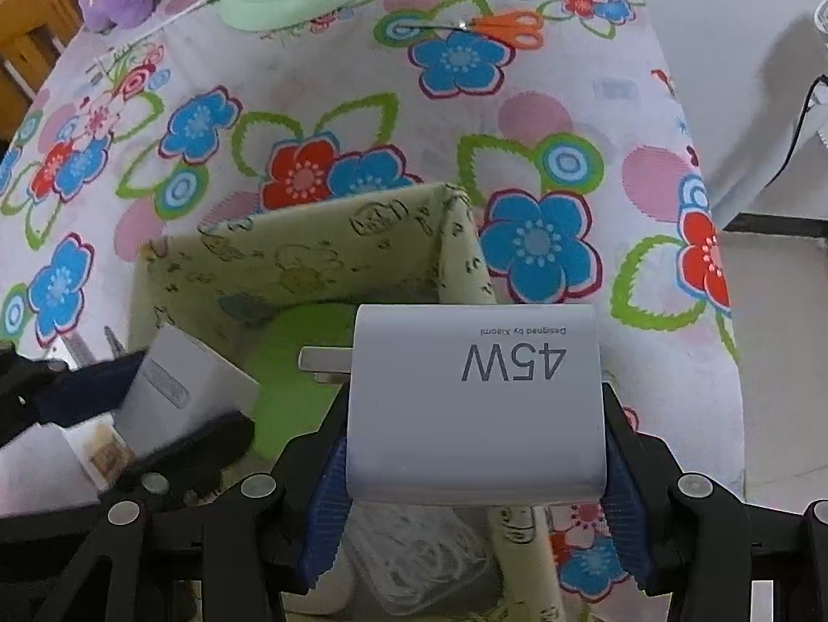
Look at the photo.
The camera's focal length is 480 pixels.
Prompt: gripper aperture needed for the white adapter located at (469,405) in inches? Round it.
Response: 2 inches

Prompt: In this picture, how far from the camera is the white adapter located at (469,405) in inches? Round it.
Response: 4 inches

